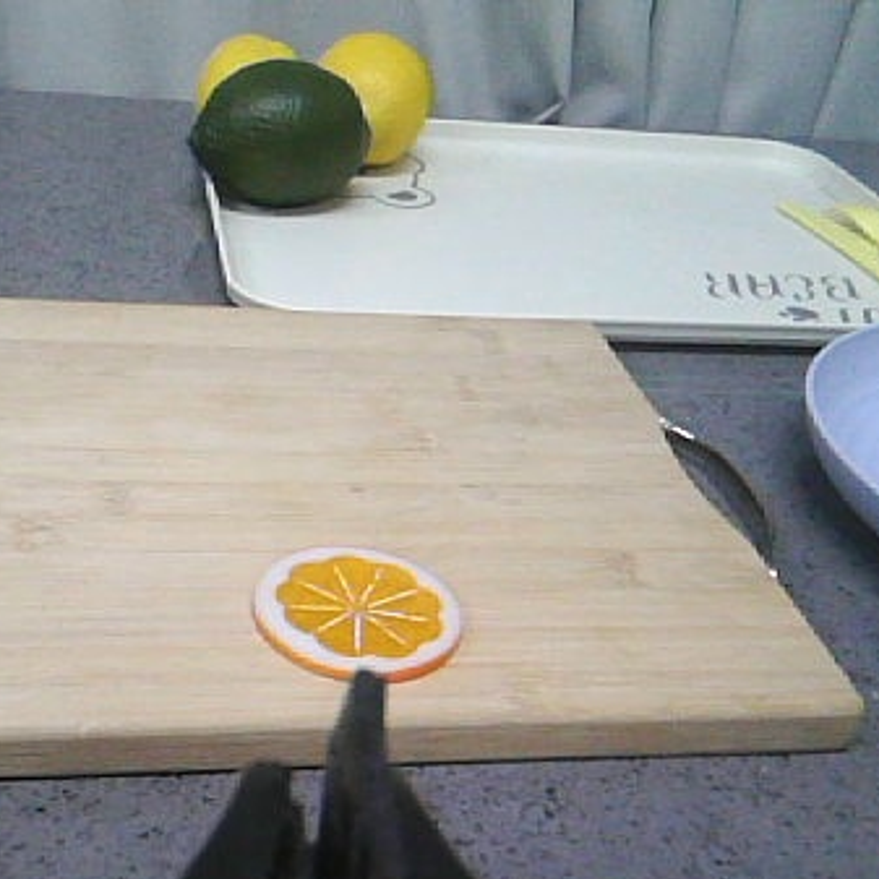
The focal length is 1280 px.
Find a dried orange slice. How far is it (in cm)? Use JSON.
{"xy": [342, 611], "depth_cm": 35.0}
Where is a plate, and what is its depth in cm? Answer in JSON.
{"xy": [632, 233], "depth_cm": 66.4}
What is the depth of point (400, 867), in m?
0.097
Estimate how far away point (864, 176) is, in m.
0.805
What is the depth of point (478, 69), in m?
0.805
